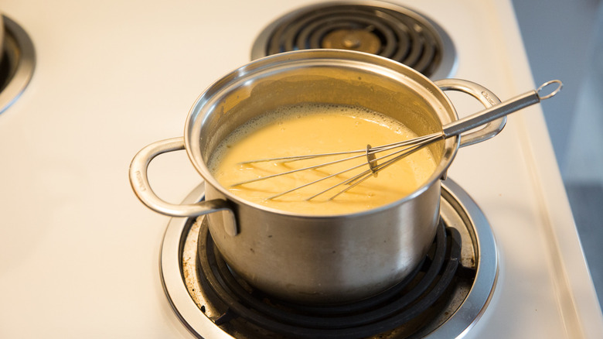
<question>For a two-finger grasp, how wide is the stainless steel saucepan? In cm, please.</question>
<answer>Probably around 19.3 cm.</answer>
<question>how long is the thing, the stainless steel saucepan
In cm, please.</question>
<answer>I'd put the stainless steel saucepan at 27.9 cm.</answer>
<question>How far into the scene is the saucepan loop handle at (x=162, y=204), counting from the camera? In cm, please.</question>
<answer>61.2 cm from the camera.</answer>
